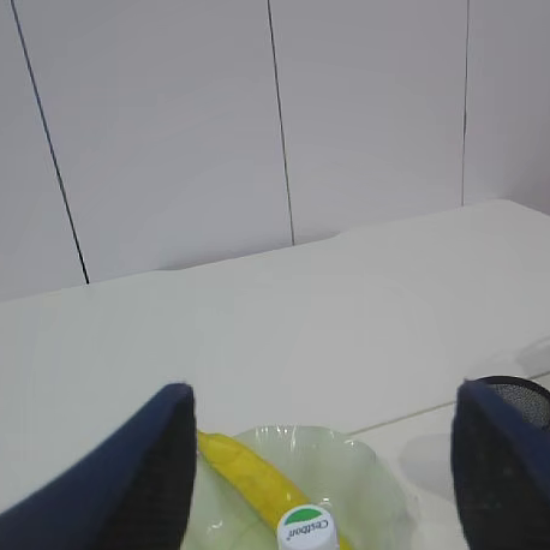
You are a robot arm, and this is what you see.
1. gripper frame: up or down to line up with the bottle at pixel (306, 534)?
Down
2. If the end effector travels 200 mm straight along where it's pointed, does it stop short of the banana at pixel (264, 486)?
Yes
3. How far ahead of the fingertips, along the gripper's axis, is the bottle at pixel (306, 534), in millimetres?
Approximately 144 mm
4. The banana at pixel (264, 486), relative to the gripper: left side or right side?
Left
